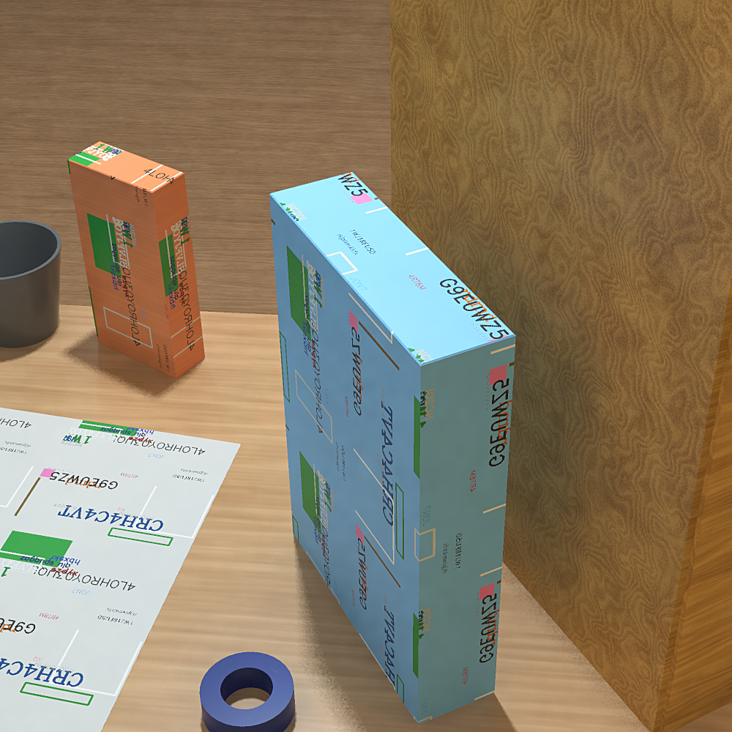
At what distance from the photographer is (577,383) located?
0.777m

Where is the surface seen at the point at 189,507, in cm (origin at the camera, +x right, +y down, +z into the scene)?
(-12.7, 10.2, 98.9)

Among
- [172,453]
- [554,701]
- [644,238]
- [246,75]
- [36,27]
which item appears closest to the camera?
[644,238]

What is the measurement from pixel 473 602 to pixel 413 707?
8.7 centimetres

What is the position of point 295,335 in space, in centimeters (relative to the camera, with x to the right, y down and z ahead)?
(-4.3, -1.8, 83.2)

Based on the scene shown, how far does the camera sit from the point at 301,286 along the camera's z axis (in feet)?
2.609

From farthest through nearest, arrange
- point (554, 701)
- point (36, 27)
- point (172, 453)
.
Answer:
1. point (36, 27)
2. point (172, 453)
3. point (554, 701)

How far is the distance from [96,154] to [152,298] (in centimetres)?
11.8

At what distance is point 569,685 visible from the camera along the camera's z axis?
856 mm

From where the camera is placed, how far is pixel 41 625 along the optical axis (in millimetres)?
903

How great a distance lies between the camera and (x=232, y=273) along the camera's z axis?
242.7 centimetres

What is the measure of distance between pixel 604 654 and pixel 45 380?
1.680 feet

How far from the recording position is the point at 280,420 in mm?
1066

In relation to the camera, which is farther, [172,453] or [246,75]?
[246,75]

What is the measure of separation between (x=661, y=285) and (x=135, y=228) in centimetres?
48.6

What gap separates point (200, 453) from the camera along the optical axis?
1.036 metres

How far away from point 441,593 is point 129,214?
16.45 inches

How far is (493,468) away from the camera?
28.87 inches

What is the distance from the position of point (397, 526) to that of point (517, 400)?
133 millimetres

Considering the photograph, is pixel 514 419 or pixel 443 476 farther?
pixel 514 419

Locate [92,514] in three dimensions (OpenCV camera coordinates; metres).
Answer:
(-0.196, 0.107, 0.985)

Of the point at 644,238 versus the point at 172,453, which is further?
the point at 172,453

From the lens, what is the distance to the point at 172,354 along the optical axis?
1.094 meters
